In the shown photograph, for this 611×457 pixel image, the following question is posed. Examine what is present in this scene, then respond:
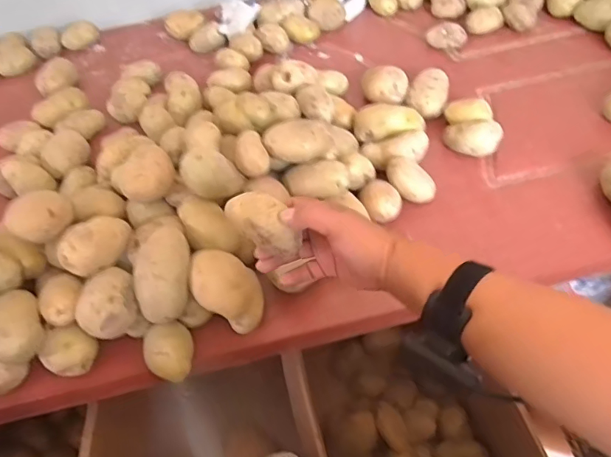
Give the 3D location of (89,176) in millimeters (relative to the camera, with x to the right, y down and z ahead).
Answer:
(-313, -75, 725)

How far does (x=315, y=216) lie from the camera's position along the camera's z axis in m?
0.43

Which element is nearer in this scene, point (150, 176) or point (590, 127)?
point (150, 176)

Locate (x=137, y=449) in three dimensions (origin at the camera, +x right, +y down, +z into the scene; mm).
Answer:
(-296, 391, 883)

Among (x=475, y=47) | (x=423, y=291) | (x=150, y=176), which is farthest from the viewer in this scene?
(x=475, y=47)

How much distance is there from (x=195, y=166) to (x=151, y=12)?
67.4 cm

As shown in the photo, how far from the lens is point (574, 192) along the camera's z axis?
66.8cm

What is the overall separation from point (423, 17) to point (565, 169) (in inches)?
16.92

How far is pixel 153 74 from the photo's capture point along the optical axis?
2.824ft

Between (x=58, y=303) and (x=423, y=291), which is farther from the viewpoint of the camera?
(x=58, y=303)

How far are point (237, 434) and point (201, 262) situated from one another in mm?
476

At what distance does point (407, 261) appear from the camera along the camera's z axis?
417mm

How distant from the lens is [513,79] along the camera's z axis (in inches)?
32.05

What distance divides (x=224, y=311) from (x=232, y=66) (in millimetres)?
477

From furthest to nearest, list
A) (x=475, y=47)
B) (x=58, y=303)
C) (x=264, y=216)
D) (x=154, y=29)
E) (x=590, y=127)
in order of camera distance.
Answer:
(x=154, y=29)
(x=475, y=47)
(x=590, y=127)
(x=58, y=303)
(x=264, y=216)

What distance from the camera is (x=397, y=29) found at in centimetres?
92.3

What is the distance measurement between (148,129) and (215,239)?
27.6 centimetres

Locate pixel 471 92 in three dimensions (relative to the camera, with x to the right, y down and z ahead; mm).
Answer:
(271, -222, 815)

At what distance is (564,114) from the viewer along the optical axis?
761mm

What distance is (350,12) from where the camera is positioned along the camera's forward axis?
963 mm

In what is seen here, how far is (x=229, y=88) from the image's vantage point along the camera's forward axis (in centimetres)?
81.4

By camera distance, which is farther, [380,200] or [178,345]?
[380,200]

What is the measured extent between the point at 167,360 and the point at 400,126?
43.5 centimetres
